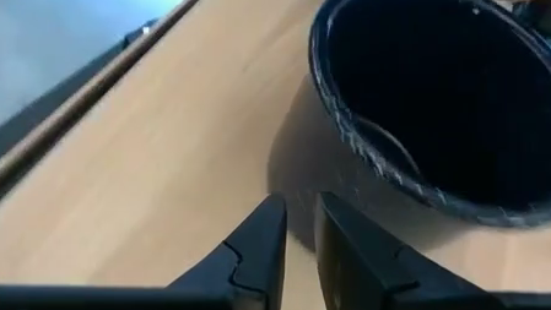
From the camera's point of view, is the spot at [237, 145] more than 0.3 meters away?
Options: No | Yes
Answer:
No
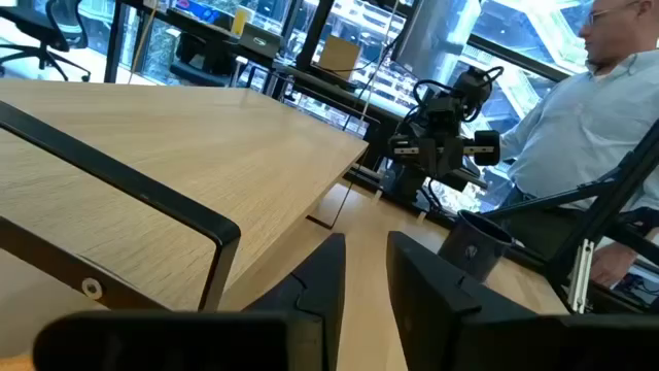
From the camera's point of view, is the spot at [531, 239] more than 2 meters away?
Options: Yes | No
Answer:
No
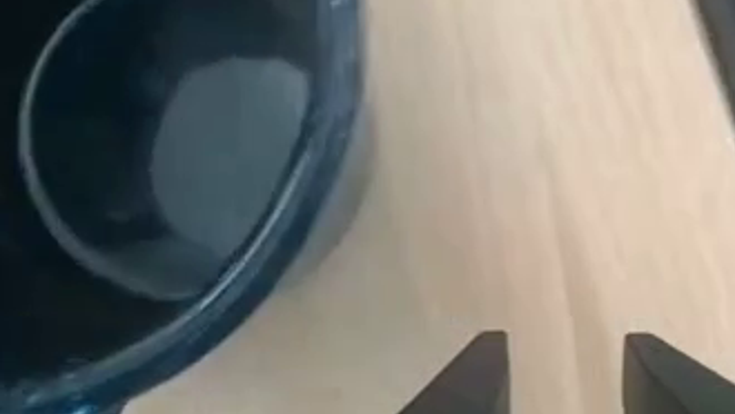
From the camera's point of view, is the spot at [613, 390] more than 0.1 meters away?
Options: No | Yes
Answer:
Yes
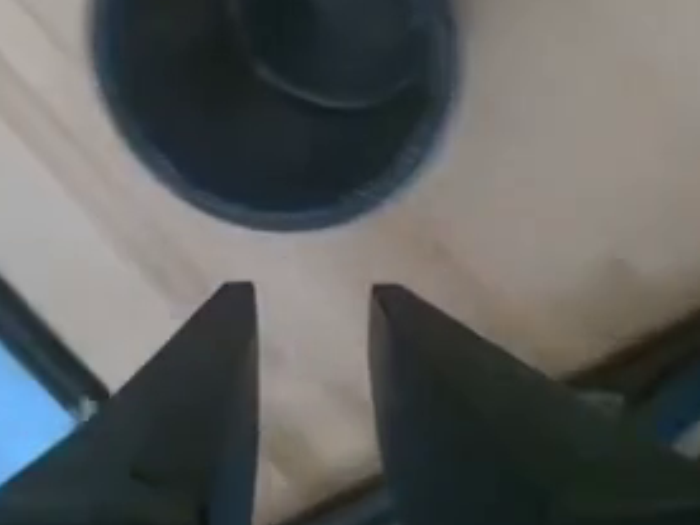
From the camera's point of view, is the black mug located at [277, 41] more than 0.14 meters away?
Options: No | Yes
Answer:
Yes
